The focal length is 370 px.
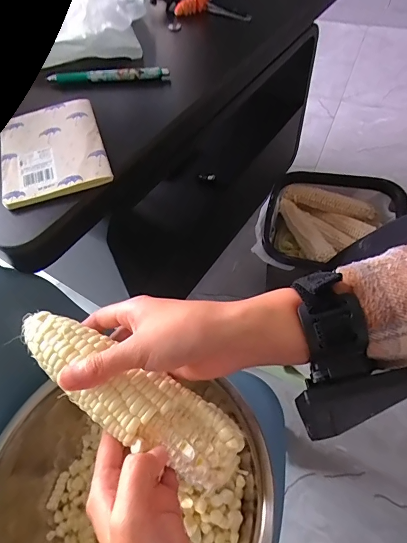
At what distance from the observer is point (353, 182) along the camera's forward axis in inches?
24.52

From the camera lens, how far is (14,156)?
36.6cm

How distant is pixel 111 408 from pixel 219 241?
1.624ft

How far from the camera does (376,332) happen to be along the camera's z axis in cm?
22.0

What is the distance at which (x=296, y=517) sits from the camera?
563 mm

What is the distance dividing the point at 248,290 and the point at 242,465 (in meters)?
0.469

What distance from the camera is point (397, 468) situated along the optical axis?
0.597 metres

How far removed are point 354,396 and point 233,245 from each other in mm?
649

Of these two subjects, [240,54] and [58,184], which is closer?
[58,184]

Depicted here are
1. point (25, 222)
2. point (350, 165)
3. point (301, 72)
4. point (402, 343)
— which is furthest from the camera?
point (350, 165)

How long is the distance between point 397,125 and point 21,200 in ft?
3.693

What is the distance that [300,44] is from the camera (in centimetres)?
69.2

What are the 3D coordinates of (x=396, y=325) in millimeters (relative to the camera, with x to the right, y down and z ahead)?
(114, 32, 219)

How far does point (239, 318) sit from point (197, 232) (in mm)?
476

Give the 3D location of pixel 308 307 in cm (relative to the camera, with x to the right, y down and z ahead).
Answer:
(6.4, 2.2, 22.6)

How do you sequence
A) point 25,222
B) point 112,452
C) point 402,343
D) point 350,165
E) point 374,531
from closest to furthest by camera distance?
point 402,343
point 112,452
point 25,222
point 374,531
point 350,165

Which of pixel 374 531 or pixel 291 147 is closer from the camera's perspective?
pixel 374 531

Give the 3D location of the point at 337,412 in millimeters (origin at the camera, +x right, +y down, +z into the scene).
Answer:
(83, 87, 228)

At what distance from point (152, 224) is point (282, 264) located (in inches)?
10.07

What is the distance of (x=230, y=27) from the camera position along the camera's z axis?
22.00 inches

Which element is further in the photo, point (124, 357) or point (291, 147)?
point (291, 147)

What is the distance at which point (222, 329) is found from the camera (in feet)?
0.745

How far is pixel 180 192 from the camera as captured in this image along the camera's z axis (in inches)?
26.40
